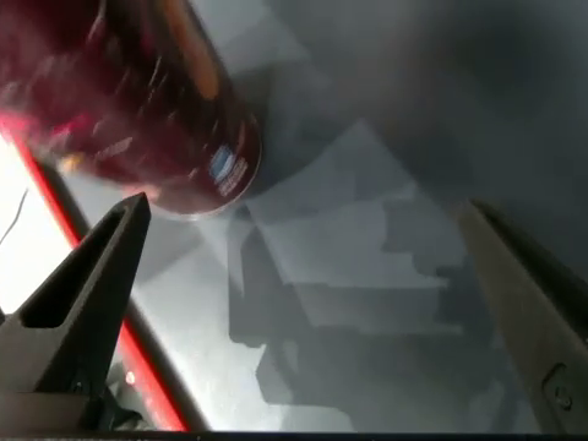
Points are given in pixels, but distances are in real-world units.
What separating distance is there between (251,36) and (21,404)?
0.21 metres

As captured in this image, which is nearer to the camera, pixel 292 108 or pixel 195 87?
pixel 195 87

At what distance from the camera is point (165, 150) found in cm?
11.7

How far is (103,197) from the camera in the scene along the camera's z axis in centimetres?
20.0

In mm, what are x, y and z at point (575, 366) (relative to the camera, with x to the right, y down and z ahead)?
(51, 27, 75)

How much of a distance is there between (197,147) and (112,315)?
62 mm

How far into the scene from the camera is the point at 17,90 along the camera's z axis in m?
0.07

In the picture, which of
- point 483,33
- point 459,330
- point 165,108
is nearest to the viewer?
point 165,108

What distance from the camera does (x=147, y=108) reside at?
9.8cm

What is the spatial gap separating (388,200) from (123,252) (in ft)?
0.44

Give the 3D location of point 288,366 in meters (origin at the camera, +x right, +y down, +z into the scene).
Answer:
(-0.003, 0.067, 0.181)

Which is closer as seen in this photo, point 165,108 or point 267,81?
point 165,108

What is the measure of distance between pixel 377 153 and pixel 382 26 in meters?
0.08

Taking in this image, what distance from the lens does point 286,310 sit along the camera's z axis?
187 mm

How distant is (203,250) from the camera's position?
0.20 metres

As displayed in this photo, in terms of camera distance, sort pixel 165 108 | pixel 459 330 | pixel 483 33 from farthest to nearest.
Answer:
1. pixel 483 33
2. pixel 459 330
3. pixel 165 108

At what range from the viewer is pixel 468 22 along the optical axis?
0.22m

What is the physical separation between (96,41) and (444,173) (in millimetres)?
170

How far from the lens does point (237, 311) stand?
18.8 cm

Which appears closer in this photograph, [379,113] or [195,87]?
[195,87]

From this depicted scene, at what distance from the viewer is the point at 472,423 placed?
0.569 feet

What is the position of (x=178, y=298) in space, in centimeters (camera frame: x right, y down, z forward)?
(-5.6, 3.8, 19.2)
